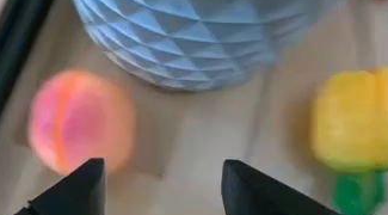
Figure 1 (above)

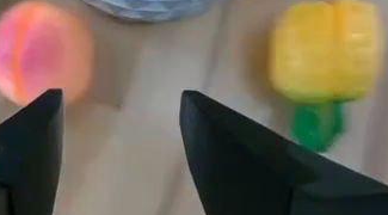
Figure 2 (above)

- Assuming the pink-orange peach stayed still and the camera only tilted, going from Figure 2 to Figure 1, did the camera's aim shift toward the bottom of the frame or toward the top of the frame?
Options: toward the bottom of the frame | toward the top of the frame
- toward the top of the frame
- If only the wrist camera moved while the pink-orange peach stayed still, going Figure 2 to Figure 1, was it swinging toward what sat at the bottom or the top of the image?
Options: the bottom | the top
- the top
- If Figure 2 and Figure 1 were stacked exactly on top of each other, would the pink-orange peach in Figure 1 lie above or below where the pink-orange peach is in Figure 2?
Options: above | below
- below
